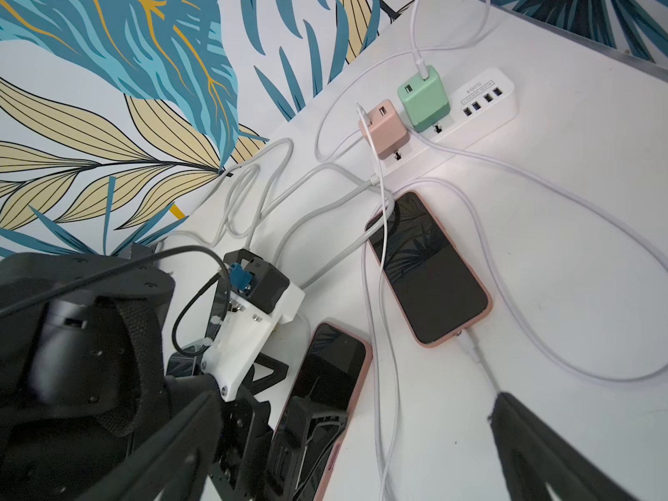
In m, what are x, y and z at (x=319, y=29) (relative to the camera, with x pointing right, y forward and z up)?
(-0.024, 0.492, 0.362)

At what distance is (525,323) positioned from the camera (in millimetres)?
212

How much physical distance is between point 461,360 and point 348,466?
13.4 cm

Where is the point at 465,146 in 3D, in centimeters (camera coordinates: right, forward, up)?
(14.5, 29.8, 10.7)

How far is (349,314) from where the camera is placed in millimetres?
312

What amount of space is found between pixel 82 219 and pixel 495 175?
755 millimetres

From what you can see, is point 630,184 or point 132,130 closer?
point 630,184

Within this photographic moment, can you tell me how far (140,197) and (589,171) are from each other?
0.731 meters

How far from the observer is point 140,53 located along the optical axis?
18.01 inches

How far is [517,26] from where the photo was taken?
322 millimetres

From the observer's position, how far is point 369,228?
0.307m

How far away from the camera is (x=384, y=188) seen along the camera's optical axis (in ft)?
1.106

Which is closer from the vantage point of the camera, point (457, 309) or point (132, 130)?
point (457, 309)

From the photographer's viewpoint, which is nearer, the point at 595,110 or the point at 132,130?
the point at 595,110

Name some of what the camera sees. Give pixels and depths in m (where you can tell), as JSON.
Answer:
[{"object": "pink charger", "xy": [383, 130], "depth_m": 0.293}, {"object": "green charger", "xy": [423, 101], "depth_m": 0.277}, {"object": "white charging cable", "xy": [473, 352]}]

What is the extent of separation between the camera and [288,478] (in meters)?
0.190

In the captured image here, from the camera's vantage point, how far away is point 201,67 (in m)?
0.489

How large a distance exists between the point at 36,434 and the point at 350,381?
0.204 meters
